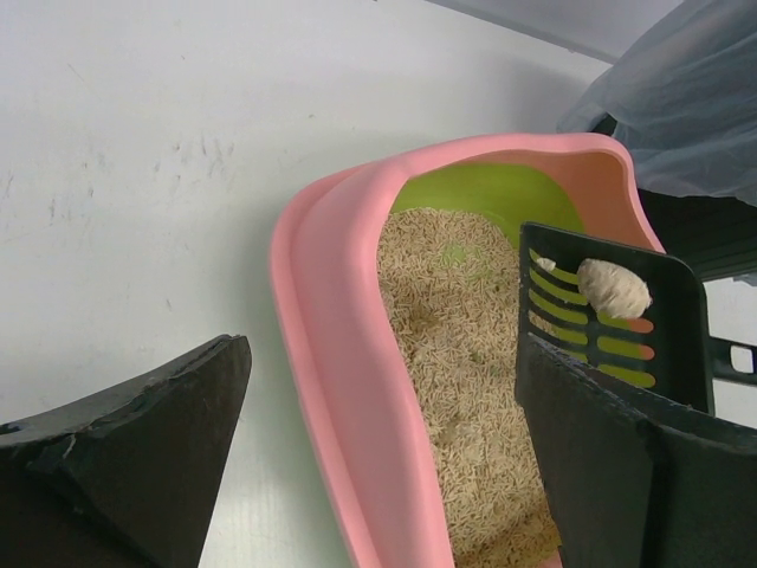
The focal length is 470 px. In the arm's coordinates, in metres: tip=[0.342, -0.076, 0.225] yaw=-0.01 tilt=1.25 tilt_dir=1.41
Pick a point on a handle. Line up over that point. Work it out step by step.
Handle: pixel (718, 346)
Spot straight below the gripper: (261, 401)
Gap right in the image ~ 0.205 m
Gap up in the image ~ 0.023 m
Image right, in the arm's axes = (cos(yaw), sin(yaw)) = (cos(-0.01), sin(-0.01)) = (1.000, -0.010)
Image up, in the arm's axes = (-sin(yaw), cos(yaw)) = (0.010, 1.000)
Move = gap right * image right + gap up * image up = 0.205 * (1.000, -0.010) + 0.023 * (0.010, 1.000) = (0.205, 0.021) m
Goal = tip + move = (0.342, -0.076) + (0.205, 0.021) = (0.547, -0.055) m
Length of the move = sqrt(0.205**2 + 0.021**2) = 0.206 m
Lined up already (within 0.02 m)? 0.206 >= 0.02, so no
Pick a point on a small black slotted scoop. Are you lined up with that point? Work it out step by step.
Small black slotted scoop: pixel (664, 352)
Spot straight below the gripper: (261, 401)
Gap right in the image ~ 0.186 m
Gap up in the image ~ 0.021 m
Image right, in the arm's axes = (cos(yaw), sin(yaw)) = (cos(-0.01), sin(-0.01)) = (1.000, -0.010)
Image up, in the arm's axes = (-sin(yaw), cos(yaw)) = (0.010, 1.000)
Move = gap right * image right + gap up * image up = 0.186 * (1.000, -0.010) + 0.021 * (0.010, 1.000) = (0.186, 0.019) m
Goal = tip + move = (0.342, -0.076) + (0.186, 0.019) = (0.528, -0.057) m
Length of the move = sqrt(0.186**2 + 0.019**2) = 0.187 m
Lined up (within 0.02 m)? 0.187 >= 0.02, so no
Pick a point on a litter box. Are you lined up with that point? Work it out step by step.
Litter box: pixel (569, 182)
Spot straight below the gripper: (261, 401)
Gap right in the image ~ 0.203 m
Gap up in the image ~ 0.170 m
Image right, in the arm's axes = (cos(yaw), sin(yaw)) = (cos(-0.01), sin(-0.01)) = (1.000, -0.010)
Image up, in the arm's axes = (-sin(yaw), cos(yaw)) = (0.010, 1.000)
Move = gap right * image right + gap up * image up = 0.203 * (1.000, -0.010) + 0.170 * (0.010, 1.000) = (0.205, 0.168) m
Goal = tip + move = (0.342, -0.076) + (0.205, 0.168) = (0.547, 0.092) m
Length of the move = sqrt(0.205**2 + 0.168**2) = 0.265 m
Lined up (within 0.02 m)? 0.265 >= 0.02, so no
